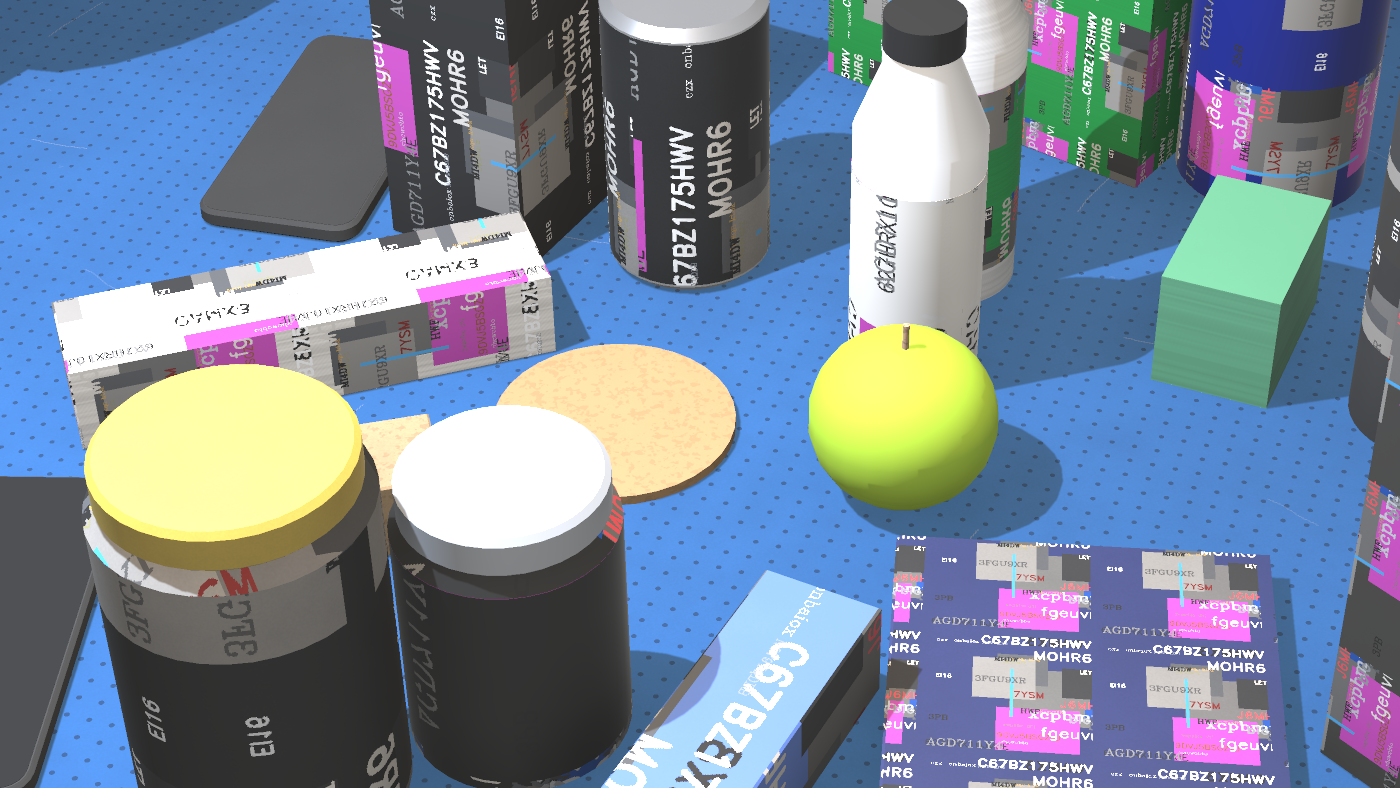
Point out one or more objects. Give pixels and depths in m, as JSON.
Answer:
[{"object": "coaster", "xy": [637, 412], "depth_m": 1.040}, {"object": "block", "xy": [1240, 290], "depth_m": 1.018}]

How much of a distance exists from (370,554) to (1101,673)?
0.844ft

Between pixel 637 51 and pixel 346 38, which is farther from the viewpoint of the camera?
pixel 346 38

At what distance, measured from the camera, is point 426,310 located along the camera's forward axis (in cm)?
104.5

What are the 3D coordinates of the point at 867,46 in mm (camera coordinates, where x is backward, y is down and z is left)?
(-1212, -154, -74)

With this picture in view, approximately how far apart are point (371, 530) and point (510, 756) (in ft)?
0.344

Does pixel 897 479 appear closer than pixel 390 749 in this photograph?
No

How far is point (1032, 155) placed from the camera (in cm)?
117.9

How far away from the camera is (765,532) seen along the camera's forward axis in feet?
3.252

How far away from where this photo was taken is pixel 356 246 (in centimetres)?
107.1

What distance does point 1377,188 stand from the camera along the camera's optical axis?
1.155 meters

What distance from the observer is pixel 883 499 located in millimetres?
975

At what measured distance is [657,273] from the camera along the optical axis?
110.1cm

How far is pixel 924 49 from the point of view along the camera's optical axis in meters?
0.961

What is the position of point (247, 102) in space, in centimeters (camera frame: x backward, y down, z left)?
(-122.4, -13.0, 20.2)

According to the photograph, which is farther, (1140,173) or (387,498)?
(1140,173)

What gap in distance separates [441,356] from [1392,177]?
36.3cm

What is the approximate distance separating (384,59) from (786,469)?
236mm
